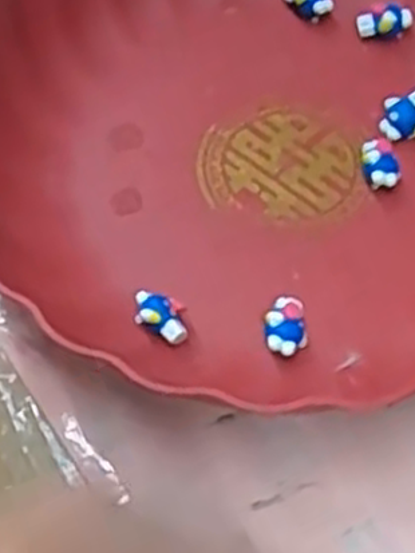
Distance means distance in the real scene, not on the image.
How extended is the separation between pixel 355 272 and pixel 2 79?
0.500ft

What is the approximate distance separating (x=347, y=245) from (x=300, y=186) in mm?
32

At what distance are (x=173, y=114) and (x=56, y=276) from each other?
92 mm

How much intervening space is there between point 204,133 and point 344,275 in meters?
0.086

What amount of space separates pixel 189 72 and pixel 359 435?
0.178 m

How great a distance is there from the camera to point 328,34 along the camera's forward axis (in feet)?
1.383

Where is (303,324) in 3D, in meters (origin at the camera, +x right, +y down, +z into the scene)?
(0.033, 0.017, 0.333)

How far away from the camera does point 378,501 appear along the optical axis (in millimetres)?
312

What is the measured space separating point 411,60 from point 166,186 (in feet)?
0.396

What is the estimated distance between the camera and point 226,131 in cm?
39.3

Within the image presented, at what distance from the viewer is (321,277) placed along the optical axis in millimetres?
358

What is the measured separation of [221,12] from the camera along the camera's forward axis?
432 millimetres

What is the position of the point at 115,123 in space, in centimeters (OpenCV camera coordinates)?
(-3.7, -6.1, 39.7)

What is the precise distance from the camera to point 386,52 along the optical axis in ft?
1.366

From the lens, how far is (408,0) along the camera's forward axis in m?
0.423

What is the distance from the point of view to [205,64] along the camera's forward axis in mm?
418

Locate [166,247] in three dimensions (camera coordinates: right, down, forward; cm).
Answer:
(-1.5, -1.1, 36.6)

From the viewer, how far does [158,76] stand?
0.415 m
